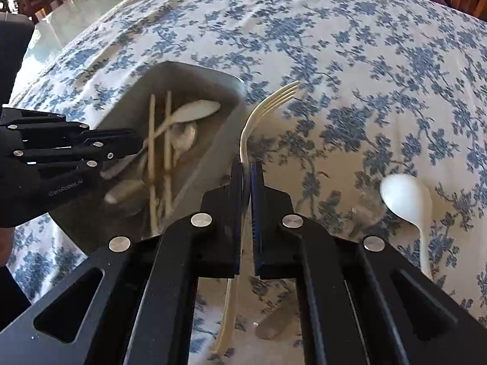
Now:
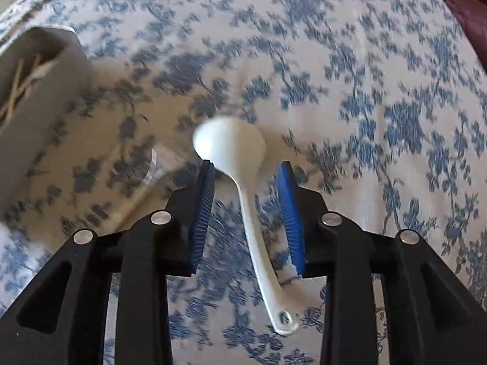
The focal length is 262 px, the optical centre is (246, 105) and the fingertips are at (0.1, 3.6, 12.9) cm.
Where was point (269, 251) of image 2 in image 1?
[434, 279]
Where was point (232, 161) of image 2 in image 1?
[420, 215]
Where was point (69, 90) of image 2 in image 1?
[234, 141]
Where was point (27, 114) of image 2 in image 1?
[207, 168]
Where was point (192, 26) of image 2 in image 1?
[337, 76]
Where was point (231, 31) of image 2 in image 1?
[374, 84]
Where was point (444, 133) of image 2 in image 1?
out of view
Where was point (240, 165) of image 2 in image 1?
[424, 218]
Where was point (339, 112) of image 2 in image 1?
[467, 164]
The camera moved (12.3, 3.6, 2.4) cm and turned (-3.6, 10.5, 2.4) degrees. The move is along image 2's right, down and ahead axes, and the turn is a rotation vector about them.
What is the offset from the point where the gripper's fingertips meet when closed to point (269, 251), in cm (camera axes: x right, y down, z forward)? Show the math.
Match in image 1: (434, 279)
Lens distortion: too large to triangulate
Depth: about 15.6 cm
Right of the camera: about 1.6 cm
Down from the camera: about 9.8 cm
Offset = (right, down, depth) - fingertips = (1.6, 9.8, 15.6) - (0.1, 3.6, 12.9) = (1.5, 6.2, 2.7) cm
Between the fingers? no
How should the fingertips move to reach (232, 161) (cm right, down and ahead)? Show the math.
Match in image 1: (420, 215)
Lens distortion: too large to triangulate
Depth: about 17.5 cm
Right of the camera = (x - centre x) * depth / focal length = (232 - 246) * 17.5 / 262 = -0.9 cm
Down from the camera = (y - centre y) * depth / focal length = (161 - 105) * 17.5 / 262 = 3.7 cm
Offset = (right, down, depth) - fingertips = (-0.9, 3.7, 17.5) - (0.1, 3.6, 12.9) = (-1.0, 0.1, 4.6) cm
Between the fingers? no
